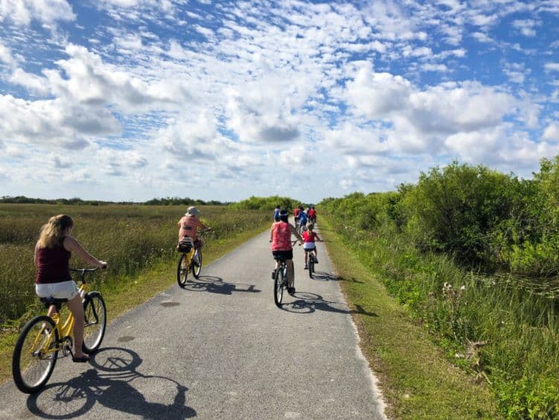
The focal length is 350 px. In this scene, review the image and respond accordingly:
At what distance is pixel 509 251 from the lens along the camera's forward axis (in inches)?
489

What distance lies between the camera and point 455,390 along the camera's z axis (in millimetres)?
4535

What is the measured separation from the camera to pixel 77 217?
28.3 meters

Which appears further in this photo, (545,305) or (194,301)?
(545,305)

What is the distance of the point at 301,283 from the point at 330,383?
6.07 metres

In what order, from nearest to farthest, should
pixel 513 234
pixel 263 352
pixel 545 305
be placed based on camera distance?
pixel 263 352
pixel 545 305
pixel 513 234

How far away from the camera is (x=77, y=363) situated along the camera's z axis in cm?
501

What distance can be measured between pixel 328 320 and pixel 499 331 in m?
3.04

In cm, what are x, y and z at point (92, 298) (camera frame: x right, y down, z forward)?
(-298, 142, 562)

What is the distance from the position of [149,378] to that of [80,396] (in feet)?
2.58

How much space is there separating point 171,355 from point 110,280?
18.4ft

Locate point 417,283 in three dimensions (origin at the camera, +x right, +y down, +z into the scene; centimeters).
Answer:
(376, 200, 962)

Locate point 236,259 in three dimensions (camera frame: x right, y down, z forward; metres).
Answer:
(-1.77, 2.06, 14.52)

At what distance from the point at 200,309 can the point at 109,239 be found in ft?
23.4

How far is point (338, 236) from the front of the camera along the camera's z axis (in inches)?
1003

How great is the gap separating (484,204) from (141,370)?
13.9 m

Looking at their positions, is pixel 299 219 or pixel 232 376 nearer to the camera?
pixel 232 376

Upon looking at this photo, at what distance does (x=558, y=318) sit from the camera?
8.93m

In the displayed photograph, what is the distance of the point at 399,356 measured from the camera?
5562 mm

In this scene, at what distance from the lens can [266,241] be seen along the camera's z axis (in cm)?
2192

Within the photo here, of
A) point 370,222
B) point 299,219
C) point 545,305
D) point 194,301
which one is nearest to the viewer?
point 194,301

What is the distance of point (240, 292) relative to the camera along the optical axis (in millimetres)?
9367

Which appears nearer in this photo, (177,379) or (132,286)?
(177,379)
